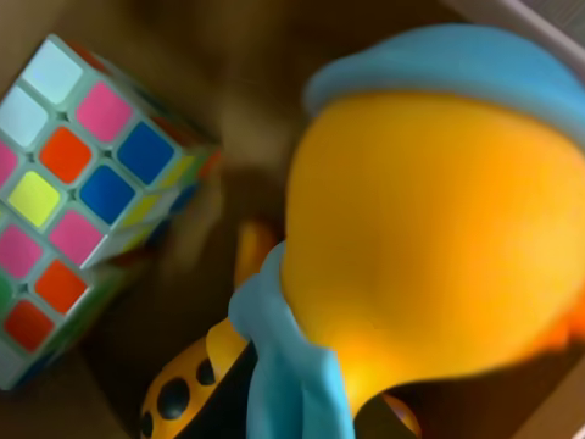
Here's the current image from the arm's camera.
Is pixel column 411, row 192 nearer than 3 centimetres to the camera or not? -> No
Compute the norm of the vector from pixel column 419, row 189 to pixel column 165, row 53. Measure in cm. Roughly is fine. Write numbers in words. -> Fifteen centimetres
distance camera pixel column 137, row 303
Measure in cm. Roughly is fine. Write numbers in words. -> Nineteen centimetres
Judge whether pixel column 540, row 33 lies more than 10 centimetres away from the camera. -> No
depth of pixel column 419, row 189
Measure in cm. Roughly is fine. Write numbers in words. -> Six centimetres
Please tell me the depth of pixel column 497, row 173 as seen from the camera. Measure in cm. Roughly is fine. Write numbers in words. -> Six centimetres
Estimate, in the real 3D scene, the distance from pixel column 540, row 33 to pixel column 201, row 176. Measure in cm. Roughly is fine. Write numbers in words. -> Thirteen centimetres
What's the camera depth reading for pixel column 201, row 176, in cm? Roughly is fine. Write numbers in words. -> Seventeen centimetres
